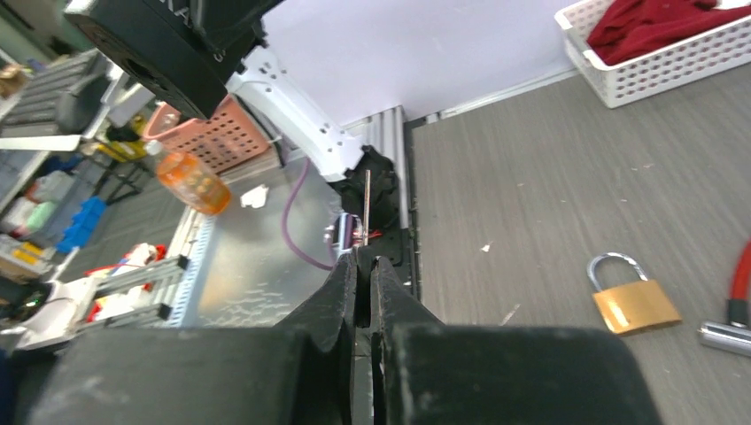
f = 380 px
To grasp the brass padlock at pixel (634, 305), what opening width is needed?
Something like 7 cm.

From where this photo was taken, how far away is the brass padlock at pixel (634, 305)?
Its depth is about 41 cm.

